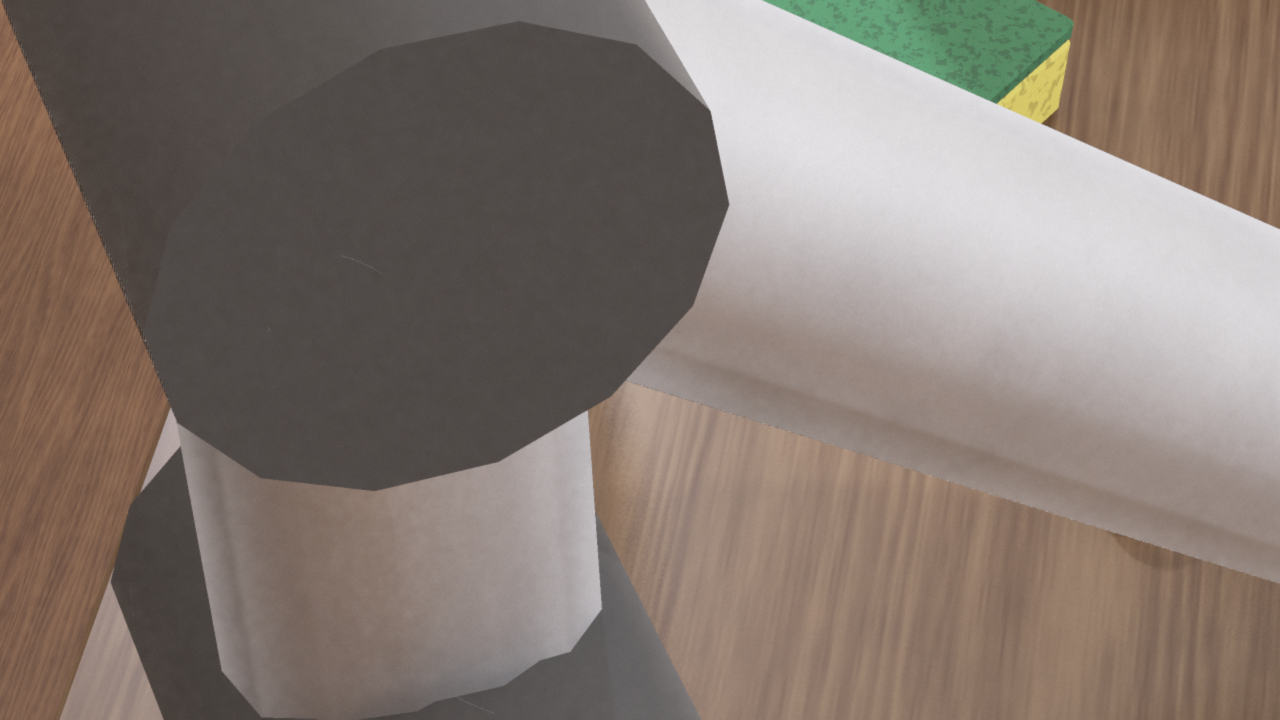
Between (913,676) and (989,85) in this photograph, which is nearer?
(913,676)

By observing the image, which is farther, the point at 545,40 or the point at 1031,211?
the point at 1031,211

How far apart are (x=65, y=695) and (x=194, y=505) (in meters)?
0.29

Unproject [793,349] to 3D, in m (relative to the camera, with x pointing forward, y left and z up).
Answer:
(0.670, -0.026, 0.002)

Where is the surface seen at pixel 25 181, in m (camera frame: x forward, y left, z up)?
(2.012, 0.312, 0.091)

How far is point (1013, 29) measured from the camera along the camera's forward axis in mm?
1099

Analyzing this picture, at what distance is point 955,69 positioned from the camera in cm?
108.5

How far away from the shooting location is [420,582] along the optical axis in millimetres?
656

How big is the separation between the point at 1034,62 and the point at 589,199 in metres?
0.52

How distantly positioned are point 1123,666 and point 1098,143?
0.20m

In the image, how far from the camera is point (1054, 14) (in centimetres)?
110.5

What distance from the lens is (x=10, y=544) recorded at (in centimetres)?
183.3

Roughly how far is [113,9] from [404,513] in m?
0.10

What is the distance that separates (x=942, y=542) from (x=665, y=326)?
0.40 meters

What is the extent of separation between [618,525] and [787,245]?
35.3 cm

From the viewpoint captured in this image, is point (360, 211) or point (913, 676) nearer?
point (360, 211)

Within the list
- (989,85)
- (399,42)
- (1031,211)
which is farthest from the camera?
(989,85)

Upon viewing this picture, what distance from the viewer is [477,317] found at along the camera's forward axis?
0.59 metres

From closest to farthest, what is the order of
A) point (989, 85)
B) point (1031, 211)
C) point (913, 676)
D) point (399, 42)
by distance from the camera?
1. point (399, 42)
2. point (1031, 211)
3. point (913, 676)
4. point (989, 85)

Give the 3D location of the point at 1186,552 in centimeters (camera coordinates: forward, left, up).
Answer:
(80.4, -11.1, -3.9)

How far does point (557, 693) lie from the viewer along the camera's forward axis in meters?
0.68

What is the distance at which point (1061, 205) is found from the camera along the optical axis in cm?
71.4

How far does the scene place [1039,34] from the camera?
1098 mm
